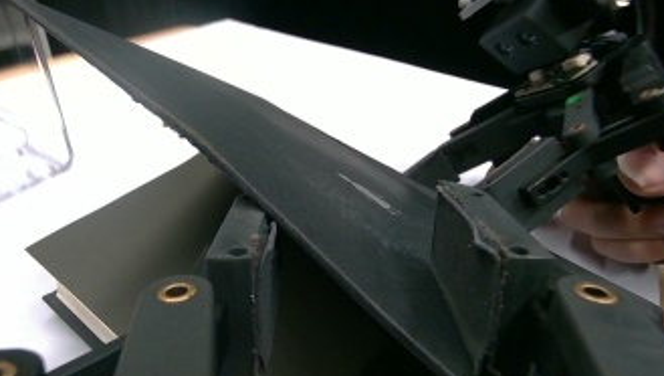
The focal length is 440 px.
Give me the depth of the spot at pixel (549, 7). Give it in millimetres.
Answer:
~199 millimeters
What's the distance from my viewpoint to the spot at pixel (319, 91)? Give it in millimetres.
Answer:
~412 millimeters
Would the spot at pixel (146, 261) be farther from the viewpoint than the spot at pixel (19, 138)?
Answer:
no
